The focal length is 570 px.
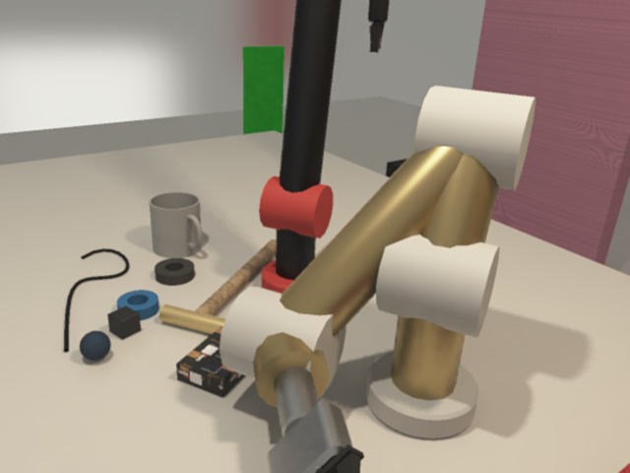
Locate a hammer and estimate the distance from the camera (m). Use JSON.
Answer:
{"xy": [207, 310], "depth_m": 0.851}

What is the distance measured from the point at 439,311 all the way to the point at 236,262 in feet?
1.72

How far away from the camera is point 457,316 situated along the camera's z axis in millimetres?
600

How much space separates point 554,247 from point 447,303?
0.68 m

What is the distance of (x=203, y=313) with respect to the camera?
2.746 feet

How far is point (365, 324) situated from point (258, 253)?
259mm

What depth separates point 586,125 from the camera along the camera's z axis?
7.684ft

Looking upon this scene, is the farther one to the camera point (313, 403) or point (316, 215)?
point (316, 215)

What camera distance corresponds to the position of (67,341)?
2.602 feet

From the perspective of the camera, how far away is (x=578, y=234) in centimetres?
247.1

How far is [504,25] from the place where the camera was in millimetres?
2547

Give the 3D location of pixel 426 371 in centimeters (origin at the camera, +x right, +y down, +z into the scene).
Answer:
(12.9, 15.5, 65.5)

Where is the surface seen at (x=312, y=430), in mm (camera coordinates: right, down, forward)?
(-2, 174, 509)

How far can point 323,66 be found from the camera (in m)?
0.82

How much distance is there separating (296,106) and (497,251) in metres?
0.38

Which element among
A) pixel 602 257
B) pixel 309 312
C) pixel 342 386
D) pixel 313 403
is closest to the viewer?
pixel 313 403

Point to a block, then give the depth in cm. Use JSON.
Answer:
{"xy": [124, 322], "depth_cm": 80.4}

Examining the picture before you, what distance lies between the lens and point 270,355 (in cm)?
59.5

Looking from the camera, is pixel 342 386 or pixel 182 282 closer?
pixel 342 386
